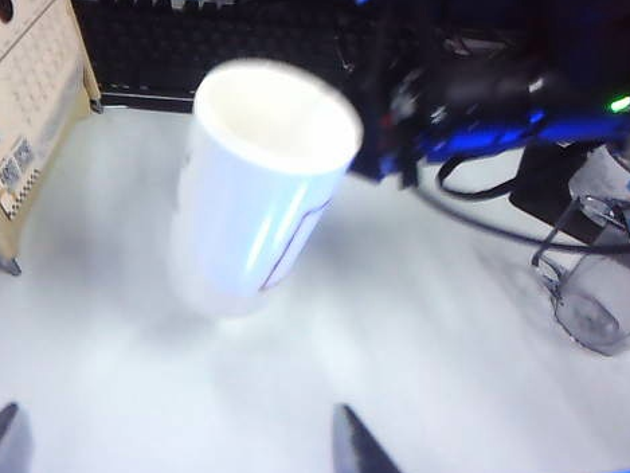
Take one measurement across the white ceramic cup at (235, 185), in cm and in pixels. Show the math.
Actual span ~ 7.2 cm
Edge pixels: (180, 175), (328, 204)
Span in pixels = sqrt((328 - 180)**2 + (204 - 175)**2) = 151 px
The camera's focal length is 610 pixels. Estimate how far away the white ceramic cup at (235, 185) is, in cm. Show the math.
Depth = focal length * actual span / span in pixels = 610 * 7.2 / 151 = 29.1 cm
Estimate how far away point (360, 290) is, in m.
0.464
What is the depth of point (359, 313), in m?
0.449
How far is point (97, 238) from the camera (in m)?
0.441
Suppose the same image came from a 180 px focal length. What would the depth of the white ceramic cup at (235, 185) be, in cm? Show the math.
Depth = focal length * actual span / span in pixels = 180 * 7.2 / 151 = 8.6 cm
